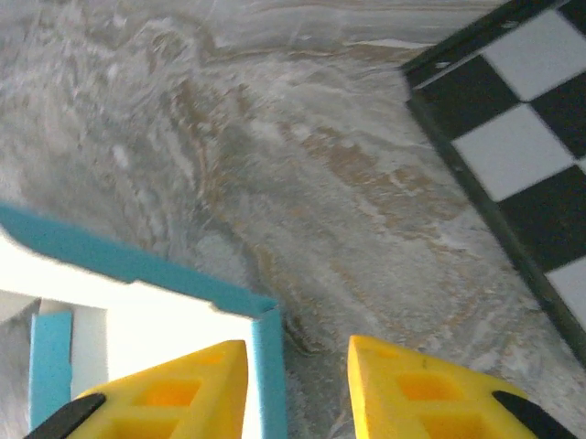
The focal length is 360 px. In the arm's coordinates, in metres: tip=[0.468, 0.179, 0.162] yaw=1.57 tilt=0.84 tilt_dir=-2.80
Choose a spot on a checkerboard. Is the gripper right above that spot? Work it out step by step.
Checkerboard: pixel (499, 91)
Going straight down, the gripper lands at: (377, 347)
Error right in the picture ~ 0.083 m
Error up in the picture ~ 0.129 m
Picture right, in the arm's axes = (cos(yaw), sin(yaw)) = (cos(1.57), sin(1.57)) = (0.001, 1.000)
Picture up, in the arm's axes = (-sin(yaw), cos(yaw)) = (-1.000, 0.001)
Move = error right * picture right + error up * picture up = 0.083 * (0.001, 1.000) + 0.129 * (-1.000, 0.001) = (-0.129, 0.083) m
Goal = tip + move = (0.468, 0.179) + (-0.129, 0.083) = (0.339, 0.262) m
Length of the move = sqrt((-0.129)**2 + 0.083**2) = 0.153 m
Lined up (within 0.02 m)? 0.153 >= 0.02, so no
